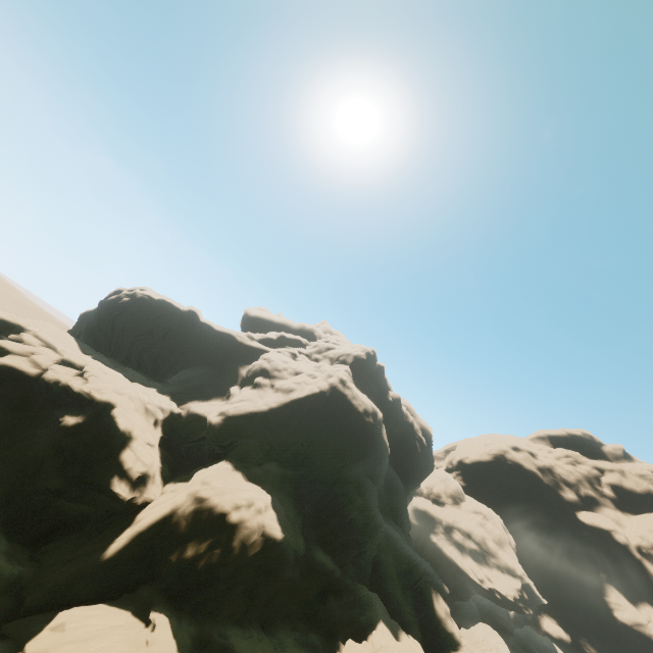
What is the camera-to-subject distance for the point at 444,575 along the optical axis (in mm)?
71562

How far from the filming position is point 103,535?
78.9ft

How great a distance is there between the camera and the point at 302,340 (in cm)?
6138

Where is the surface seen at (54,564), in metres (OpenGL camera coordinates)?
(-19.21, -16.83, -23.06)

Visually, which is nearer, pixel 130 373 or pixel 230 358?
pixel 130 373

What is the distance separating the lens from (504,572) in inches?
2694

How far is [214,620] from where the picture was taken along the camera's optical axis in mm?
21625

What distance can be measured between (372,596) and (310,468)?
12999 millimetres

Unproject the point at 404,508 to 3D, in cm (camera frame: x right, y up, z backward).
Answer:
(1328, -3098, -5553)

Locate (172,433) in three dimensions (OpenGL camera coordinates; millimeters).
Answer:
(-16108, -11185, -34250)

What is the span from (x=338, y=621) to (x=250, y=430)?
722 inches

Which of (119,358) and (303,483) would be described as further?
(119,358)

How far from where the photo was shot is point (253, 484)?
30047 millimetres

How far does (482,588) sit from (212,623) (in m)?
66.8

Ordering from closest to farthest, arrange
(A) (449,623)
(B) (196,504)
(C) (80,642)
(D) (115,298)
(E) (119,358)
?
1. (C) (80,642)
2. (B) (196,504)
3. (A) (449,623)
4. (E) (119,358)
5. (D) (115,298)

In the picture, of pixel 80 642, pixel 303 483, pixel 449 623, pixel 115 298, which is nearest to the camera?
pixel 80 642

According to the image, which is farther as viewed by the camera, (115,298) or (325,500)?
(115,298)

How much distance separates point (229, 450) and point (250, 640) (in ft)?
49.0

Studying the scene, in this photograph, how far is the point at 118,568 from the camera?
21.9 m

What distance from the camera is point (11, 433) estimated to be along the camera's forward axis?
26469 millimetres

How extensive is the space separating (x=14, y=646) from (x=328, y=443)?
27.7m

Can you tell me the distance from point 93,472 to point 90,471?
0.28m

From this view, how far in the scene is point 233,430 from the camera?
1373 inches
